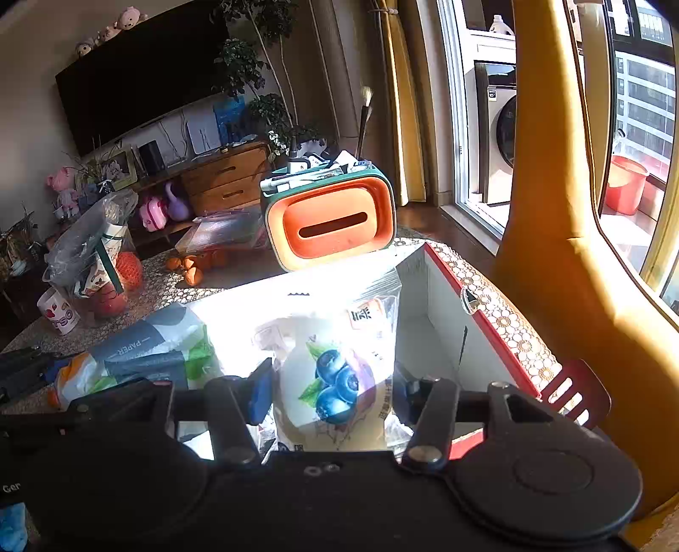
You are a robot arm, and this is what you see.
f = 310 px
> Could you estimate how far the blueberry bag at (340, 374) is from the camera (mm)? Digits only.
116
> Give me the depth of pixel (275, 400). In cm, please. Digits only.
11.4
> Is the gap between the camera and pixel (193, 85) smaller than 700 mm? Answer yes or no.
no
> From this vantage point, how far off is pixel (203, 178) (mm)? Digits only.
1577
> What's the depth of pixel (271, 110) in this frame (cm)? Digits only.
155.0
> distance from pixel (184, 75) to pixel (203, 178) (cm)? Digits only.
66.8
